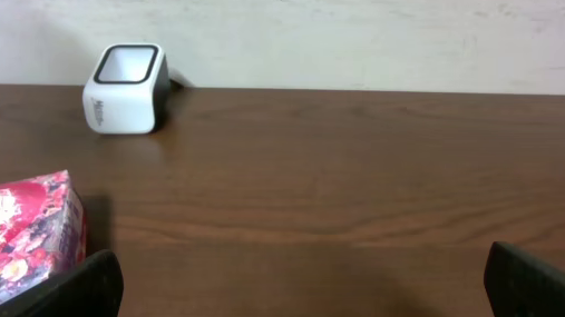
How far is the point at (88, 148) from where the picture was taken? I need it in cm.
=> 45.5 centimetres
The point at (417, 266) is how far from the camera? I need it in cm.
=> 29.4 centimetres
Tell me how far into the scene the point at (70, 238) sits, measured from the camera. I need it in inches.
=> 10.5 inches
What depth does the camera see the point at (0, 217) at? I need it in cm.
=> 25.8 centimetres
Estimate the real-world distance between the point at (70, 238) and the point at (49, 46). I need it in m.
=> 0.450 metres
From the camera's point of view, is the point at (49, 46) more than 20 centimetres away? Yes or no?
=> Yes
